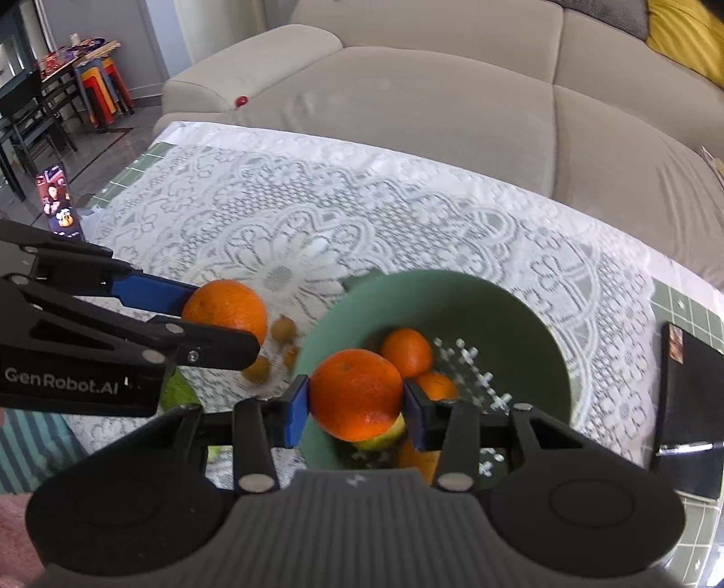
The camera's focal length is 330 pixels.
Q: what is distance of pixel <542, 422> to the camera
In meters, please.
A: Around 0.078 m
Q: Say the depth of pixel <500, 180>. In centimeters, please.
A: Around 47.3 cm
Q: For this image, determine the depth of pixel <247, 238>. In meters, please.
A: Around 0.416 m
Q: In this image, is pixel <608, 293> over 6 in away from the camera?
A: Yep
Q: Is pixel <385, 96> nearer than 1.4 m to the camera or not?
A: Yep
